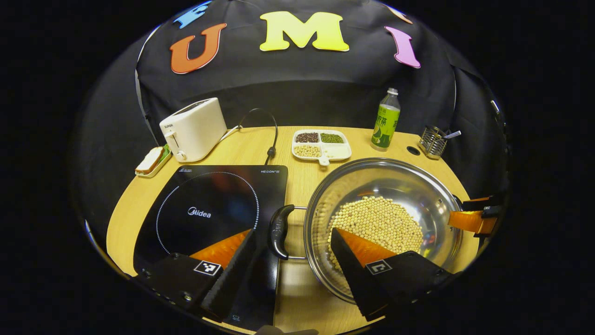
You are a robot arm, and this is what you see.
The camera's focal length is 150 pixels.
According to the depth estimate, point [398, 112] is 11.1 inches from the camera.
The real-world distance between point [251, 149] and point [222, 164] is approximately 3.7 inches.
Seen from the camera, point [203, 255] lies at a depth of 3.2 inches.
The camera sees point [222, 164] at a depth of 13.7 inches.
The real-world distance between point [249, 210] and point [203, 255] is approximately 4.5 inches.
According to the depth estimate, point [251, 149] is 15.6 inches from the camera.
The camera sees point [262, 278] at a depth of 4.7 inches.
